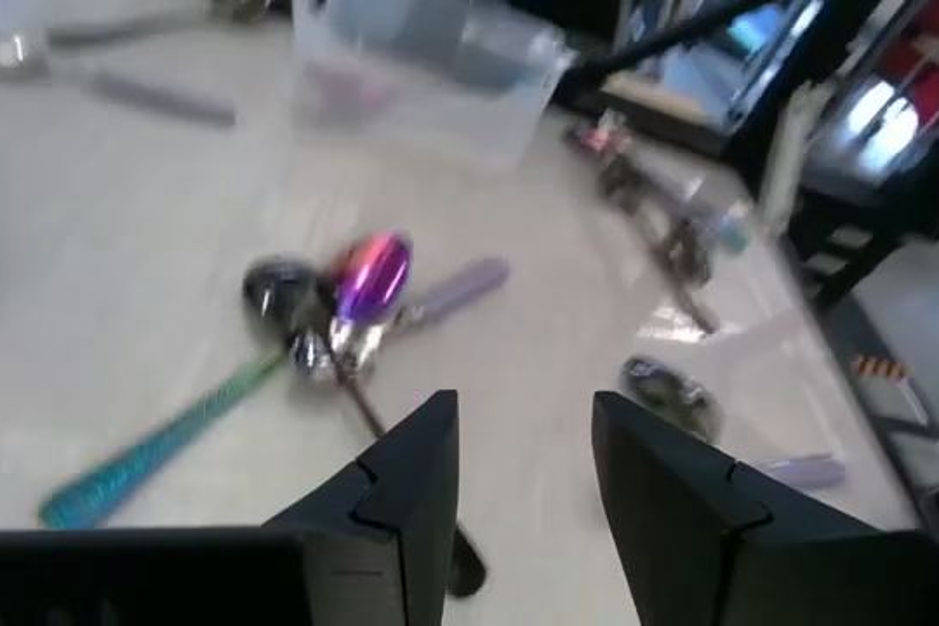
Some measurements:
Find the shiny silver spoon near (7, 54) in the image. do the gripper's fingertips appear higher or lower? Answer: lower
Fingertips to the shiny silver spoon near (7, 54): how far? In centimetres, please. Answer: around 42.1 centimetres
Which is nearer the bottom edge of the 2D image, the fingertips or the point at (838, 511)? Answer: the point at (838, 511)
